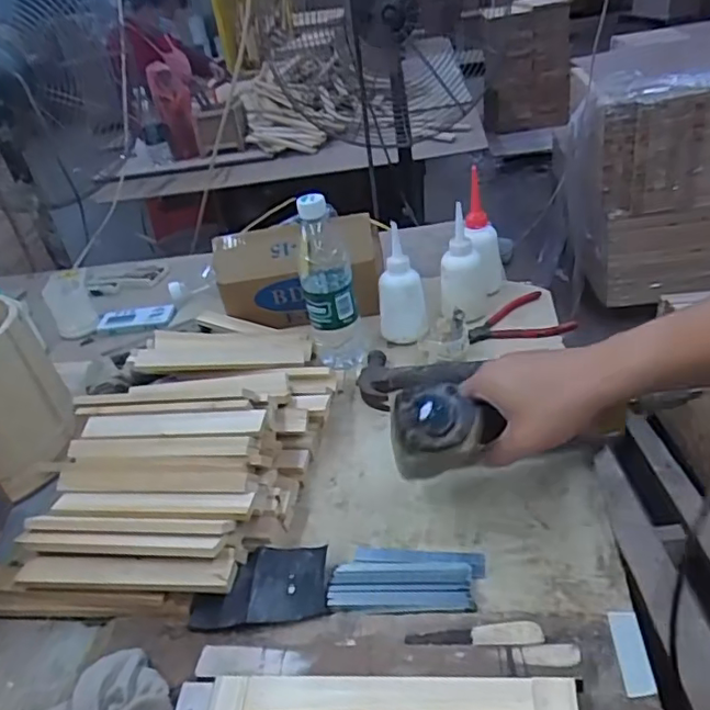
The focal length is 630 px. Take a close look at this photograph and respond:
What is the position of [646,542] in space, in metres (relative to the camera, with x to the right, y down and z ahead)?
(0.570, 0.366, 1.220)

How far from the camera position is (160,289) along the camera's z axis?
1.175 metres

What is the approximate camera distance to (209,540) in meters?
0.541

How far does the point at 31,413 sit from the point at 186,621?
0.350 metres

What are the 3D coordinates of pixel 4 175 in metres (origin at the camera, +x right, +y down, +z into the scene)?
(-0.712, -0.366, 1.271)

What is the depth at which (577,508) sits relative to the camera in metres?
0.574

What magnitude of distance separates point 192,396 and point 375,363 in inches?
9.42

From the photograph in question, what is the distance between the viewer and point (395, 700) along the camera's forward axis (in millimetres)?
432

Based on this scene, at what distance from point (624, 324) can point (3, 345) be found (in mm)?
1779

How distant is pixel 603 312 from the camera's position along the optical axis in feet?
6.509

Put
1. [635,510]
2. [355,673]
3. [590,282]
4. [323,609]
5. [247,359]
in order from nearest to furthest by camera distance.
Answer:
[355,673] < [323,609] < [247,359] < [635,510] < [590,282]

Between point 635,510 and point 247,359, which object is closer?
point 247,359

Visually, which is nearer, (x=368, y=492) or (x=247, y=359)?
(x=368, y=492)

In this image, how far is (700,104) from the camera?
1581 millimetres

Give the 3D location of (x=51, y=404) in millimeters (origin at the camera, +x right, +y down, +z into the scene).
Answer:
(-376, 61, 772)

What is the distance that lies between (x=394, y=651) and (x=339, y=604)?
2.72 inches

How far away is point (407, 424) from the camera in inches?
18.63

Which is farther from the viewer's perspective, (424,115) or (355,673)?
(424,115)

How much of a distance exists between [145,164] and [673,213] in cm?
164.8

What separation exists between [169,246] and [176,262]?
161.9cm

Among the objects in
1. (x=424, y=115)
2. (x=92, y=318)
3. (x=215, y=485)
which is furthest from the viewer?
(x=424, y=115)

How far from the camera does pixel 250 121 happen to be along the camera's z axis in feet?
6.422

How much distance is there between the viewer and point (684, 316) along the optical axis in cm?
42.8
